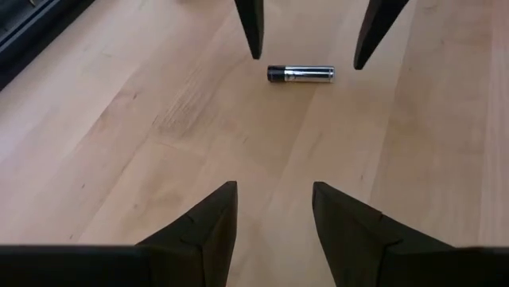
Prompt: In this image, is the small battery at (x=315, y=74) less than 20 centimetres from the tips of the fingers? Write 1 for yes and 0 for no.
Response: 1

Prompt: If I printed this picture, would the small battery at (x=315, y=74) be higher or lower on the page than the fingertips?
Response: higher

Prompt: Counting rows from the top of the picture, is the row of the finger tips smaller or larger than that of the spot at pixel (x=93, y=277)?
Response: smaller

